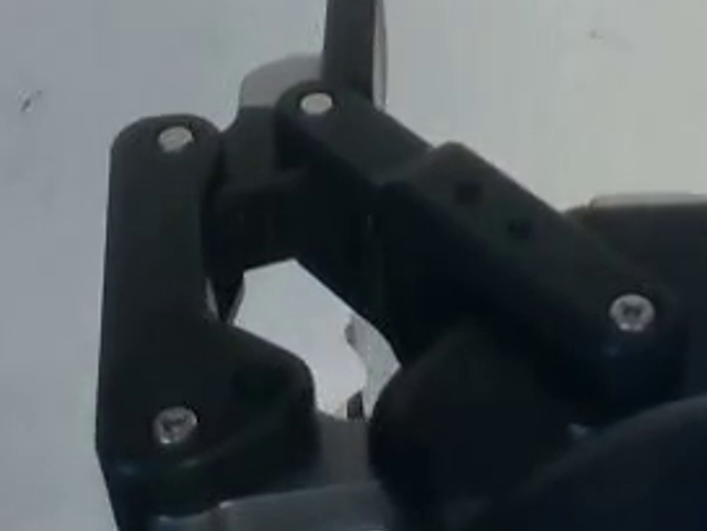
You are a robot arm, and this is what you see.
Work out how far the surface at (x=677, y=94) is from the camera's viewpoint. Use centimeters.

64.5

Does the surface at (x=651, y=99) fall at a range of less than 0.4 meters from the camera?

no

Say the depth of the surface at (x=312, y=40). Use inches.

24.5

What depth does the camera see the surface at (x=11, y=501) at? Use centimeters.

83.7

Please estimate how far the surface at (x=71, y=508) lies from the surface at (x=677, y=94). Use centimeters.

39.6

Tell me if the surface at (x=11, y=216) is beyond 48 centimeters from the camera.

yes

